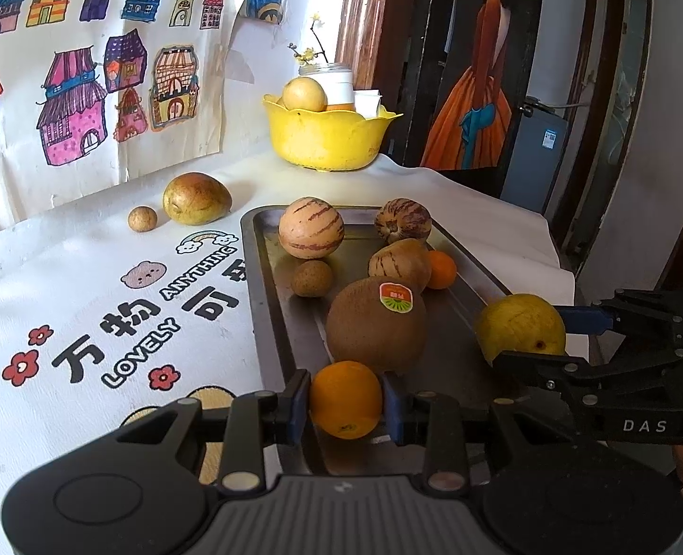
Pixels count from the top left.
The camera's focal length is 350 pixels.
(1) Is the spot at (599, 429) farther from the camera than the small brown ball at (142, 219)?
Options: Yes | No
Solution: No
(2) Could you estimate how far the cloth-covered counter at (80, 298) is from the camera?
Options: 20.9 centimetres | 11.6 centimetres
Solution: 20.9 centimetres
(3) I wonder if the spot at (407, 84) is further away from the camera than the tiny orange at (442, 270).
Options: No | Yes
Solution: Yes
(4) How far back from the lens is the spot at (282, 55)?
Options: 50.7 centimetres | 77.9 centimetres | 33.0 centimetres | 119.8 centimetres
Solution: 50.7 centimetres
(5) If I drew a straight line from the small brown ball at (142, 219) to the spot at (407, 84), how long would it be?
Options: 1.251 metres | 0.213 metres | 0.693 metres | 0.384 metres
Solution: 0.693 metres
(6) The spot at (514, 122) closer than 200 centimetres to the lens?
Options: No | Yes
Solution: Yes
